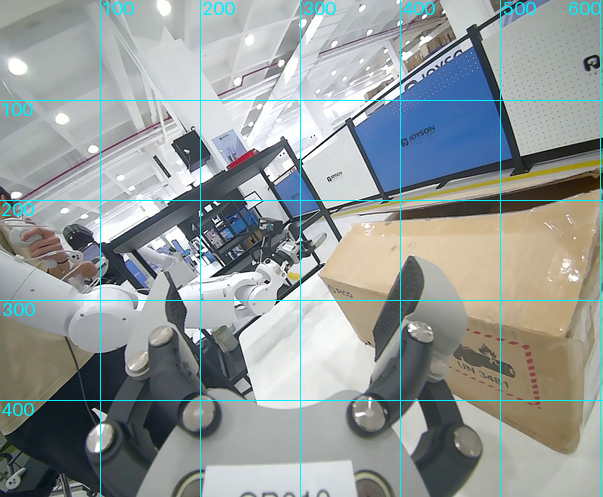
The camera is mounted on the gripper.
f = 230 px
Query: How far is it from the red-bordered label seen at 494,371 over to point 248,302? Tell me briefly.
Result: 44.3 cm
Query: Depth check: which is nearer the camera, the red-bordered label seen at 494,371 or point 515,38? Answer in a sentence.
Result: I'd say the red-bordered label seen at 494,371.
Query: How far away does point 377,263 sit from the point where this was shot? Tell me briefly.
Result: 30.4 cm from the camera.
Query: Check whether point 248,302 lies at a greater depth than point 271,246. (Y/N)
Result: N
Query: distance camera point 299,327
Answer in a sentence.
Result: I'd say 58.6 cm.
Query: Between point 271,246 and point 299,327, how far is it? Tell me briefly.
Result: roughly 22.1 cm
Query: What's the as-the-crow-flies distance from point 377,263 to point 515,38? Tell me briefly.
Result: Around 229.3 cm.
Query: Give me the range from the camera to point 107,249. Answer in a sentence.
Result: Its depth is about 69.2 cm.
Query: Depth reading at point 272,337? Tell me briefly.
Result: Roughly 61.1 cm from the viewpoint.
